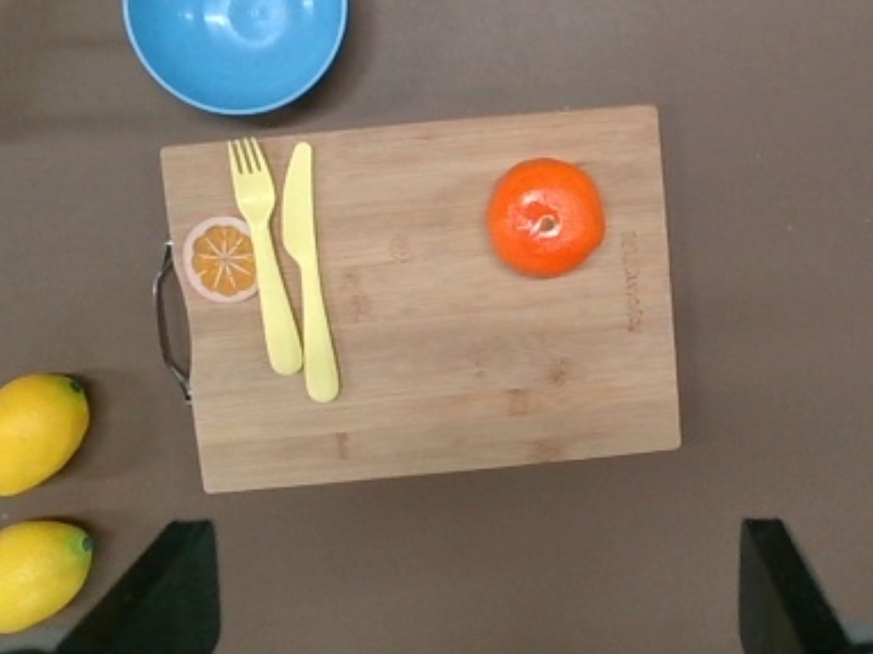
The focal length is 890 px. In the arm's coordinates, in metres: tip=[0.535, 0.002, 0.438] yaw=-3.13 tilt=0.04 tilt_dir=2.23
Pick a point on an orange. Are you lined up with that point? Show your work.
Orange: at (542, 218)
Spot straight below the gripper: (504, 229)
Offset right in the image ≈ 0.024 m
Offset up in the image ≈ 0.007 m
Image right, in the arm's axes = (cos(yaw), sin(yaw)) = (cos(-3.13), sin(-3.13)) = (-1.000, -0.012)
Image up, in the arm's axes = (-sin(yaw), cos(yaw)) = (0.012, -1.000)
Move = offset right × image right + offset up × image up = 0.024 × (-1.000, -0.012) + 0.007 × (0.012, -1.000) = (-0.024, -0.007) m
New position = tip + move = (0.535, 0.002) + (-0.024, -0.007) = (0.511, -0.005) m
Distance to move = √((-0.024)² + (-0.007)²) = 0.025 m
Lined up (within 0.02 m)? 0.025 ≥ 0.02, so no
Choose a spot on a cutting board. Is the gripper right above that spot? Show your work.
Cutting board: at (476, 364)
Spot straight below the gripper: (504, 229)
Offset right in the image ≈ -0.021 m
Offset up in the image ≈ -0.100 m
Image right, in the arm's axes = (cos(yaw), sin(yaw)) = (cos(-3.13), sin(-3.13)) = (-1.000, -0.012)
Image up, in the arm's axes = (-sin(yaw), cos(yaw)) = (0.012, -1.000)
Move = offset right × image right + offset up × image up = -0.021 × (-1.000, -0.012) + (-0.100) × (0.012, -1.000) = (0.020, 0.100) m
New position = tip + move = (0.535, 0.002) + (0.020, 0.100) = (0.555, 0.102) m
Distance to move = √(0.020² + 0.100²) = 0.102 m
Lined up (within 0.02 m)? 0.102 ≥ 0.02, so no
